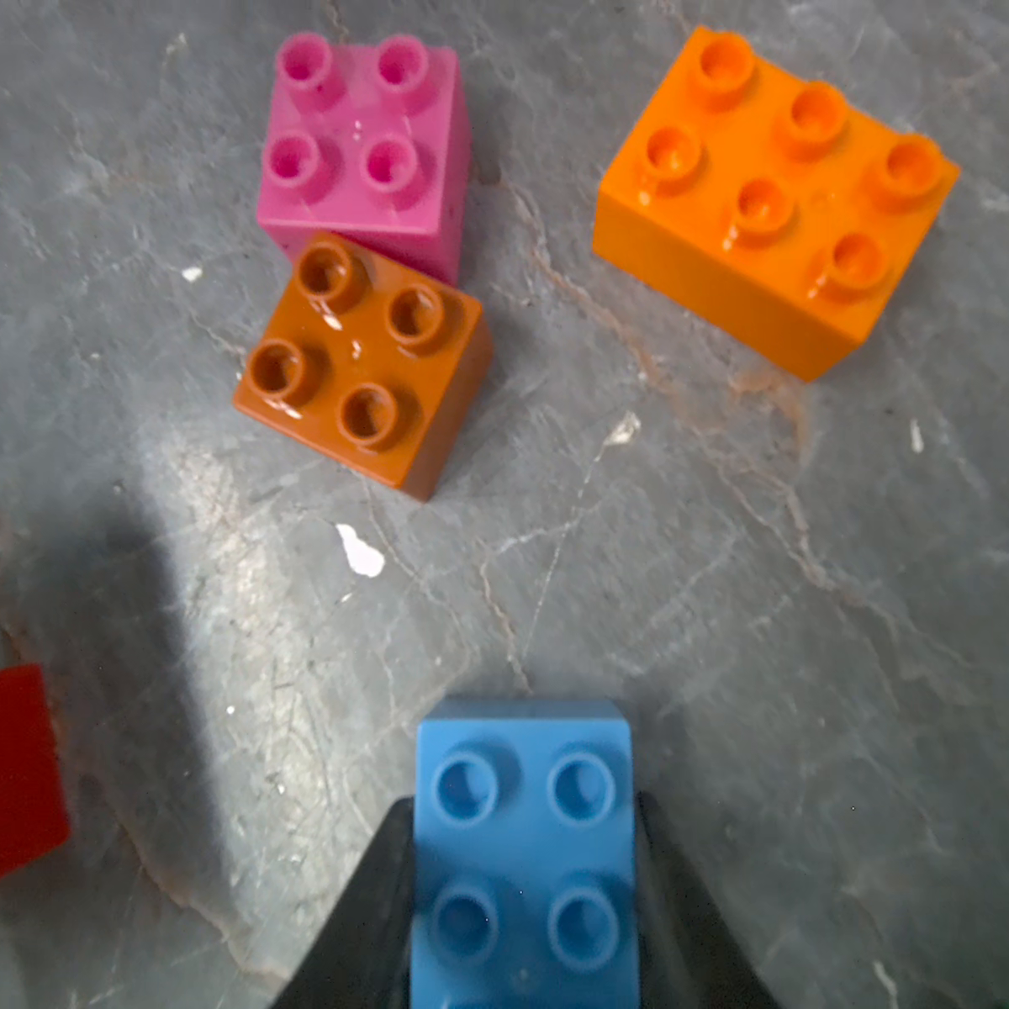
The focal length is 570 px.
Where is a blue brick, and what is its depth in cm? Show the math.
Position in the image: (527, 793)
Endpoints: (416, 854), (633, 854)
Apparent size = 633 - 416 = 217 px
True size ~ 3.1 cm
Depth = focal length * true size / apparent size = 570 * 3.1 / 217 = 8.1 cm
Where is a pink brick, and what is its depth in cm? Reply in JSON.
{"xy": [364, 159], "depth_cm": 9.0}
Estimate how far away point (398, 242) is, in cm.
9.6
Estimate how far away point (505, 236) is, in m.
0.112
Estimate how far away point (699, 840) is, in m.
0.098
